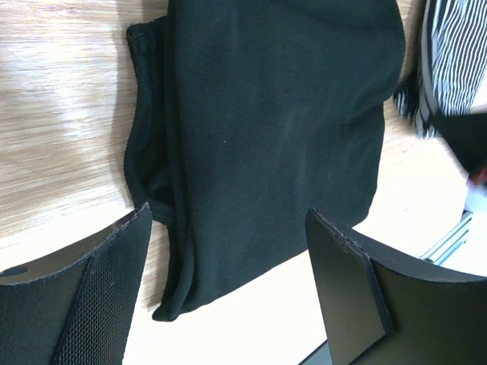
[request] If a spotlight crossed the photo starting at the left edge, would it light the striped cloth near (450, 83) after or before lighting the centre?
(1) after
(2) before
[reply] 1
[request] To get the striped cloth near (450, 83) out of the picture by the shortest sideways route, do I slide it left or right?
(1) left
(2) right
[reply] 2
